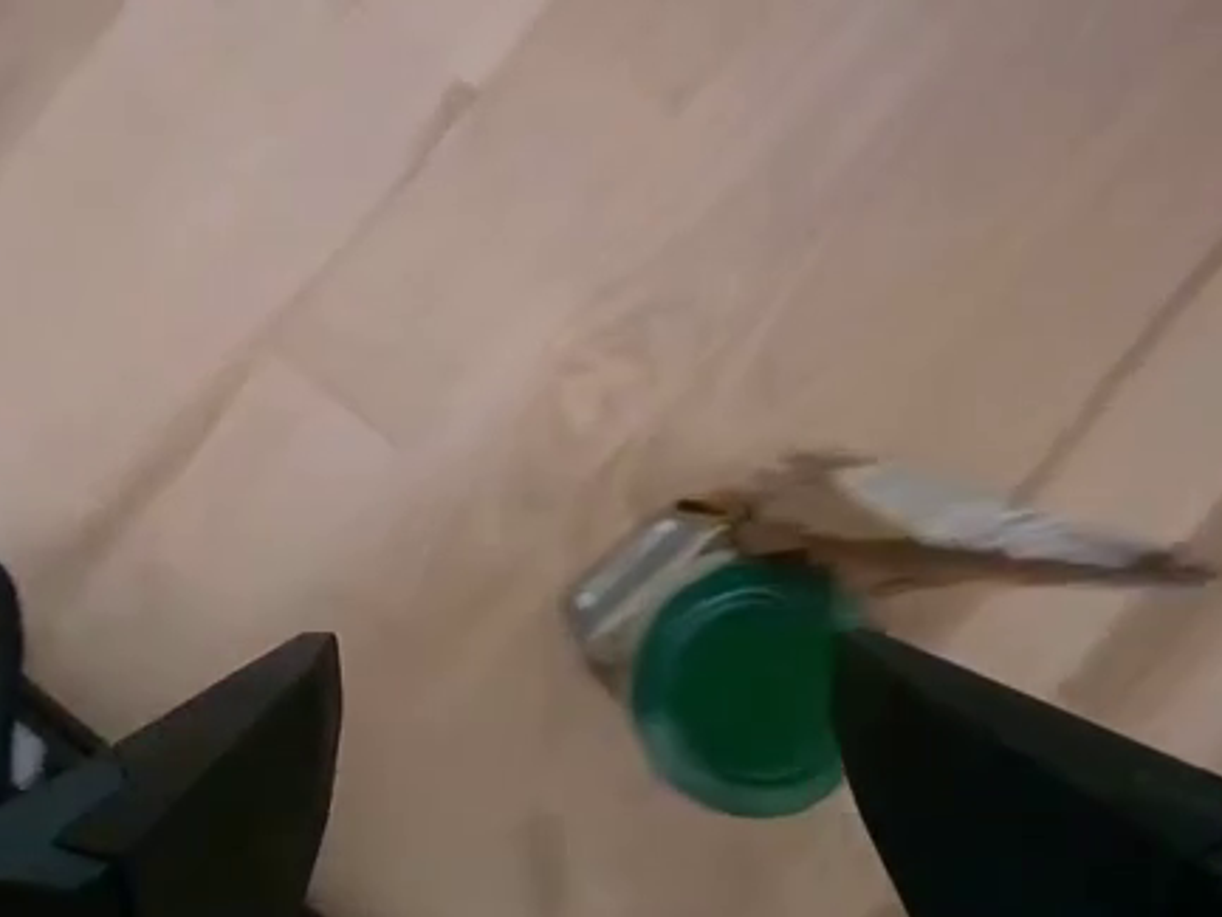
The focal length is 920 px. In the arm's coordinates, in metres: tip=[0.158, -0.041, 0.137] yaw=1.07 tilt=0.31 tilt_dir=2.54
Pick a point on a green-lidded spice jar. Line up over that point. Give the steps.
Green-lidded spice jar: pixel (709, 624)
Where the gripper would land: (509, 561)
Gap right in the picture ~ 0.027 m
Gap up in the picture ~ 0.000 m
Picture right, in the arm's axes = (cos(yaw), sin(yaw)) = (cos(1.07), sin(1.07)) = (0.480, 0.877)
Picture up, in the arm's axes = (-sin(yaw), cos(yaw)) = (-0.877, 0.480)
Move = gap right * picture right + gap up * picture up = 0.027 * (0.480, 0.877) + 0.000 * (-0.877, 0.480) = (0.013, 0.024) m
New position = tip + move = (0.158, -0.041) + (0.013, 0.024) = (0.171, -0.017) m
Length of the move = sqrt(0.013**2 + 0.024**2) = 0.027 m
Lined up before moving (within 0.02 m)? 0.027 >= 0.02, so no
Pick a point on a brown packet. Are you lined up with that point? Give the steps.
Brown packet: pixel (890, 526)
Where the gripper would land: (509, 561)
Gap right in the picture ~ 0.063 m
Gap up in the picture ~ 0.015 m
Picture right, in the arm's axes = (cos(yaw), sin(yaw)) = (cos(1.07), sin(1.07)) = (0.480, 0.877)
Picture up, in the arm's axes = (-sin(yaw), cos(yaw)) = (-0.877, 0.480)
Move = gap right * picture right + gap up * picture up = 0.063 * (0.480, 0.877) + 0.015 * (-0.877, 0.480) = (0.017, 0.062) m
New position = tip + move = (0.158, -0.041) + (0.017, 0.062) = (0.175, 0.021) m
Length of the move = sqrt(0.017**2 + 0.062**2) = 0.064 m
Lined up (within 0.02 m)? 0.064 >= 0.02, so no
